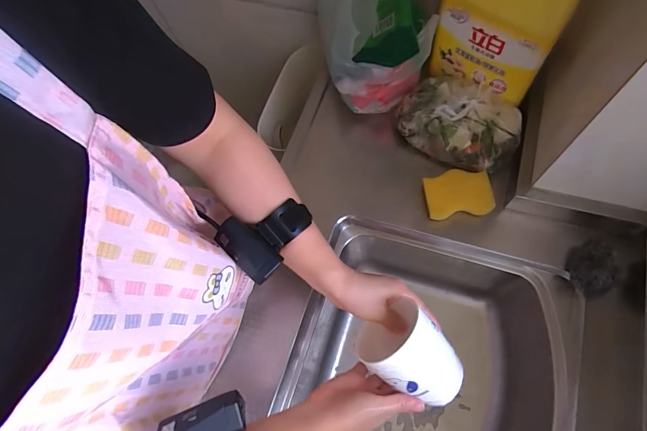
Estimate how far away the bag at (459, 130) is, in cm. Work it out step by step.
Endpoints: (406, 95), (512, 154)
Real span ≈ 19.9 cm
Span in pixels = √((512 − 406)² + (154 − 95)²) = 121 px
Focal length ≈ 340 px
Distance from the camera = focal length × real span ÷ span in pixels = 340 × 19.9 ÷ 121 = 55.9 cm
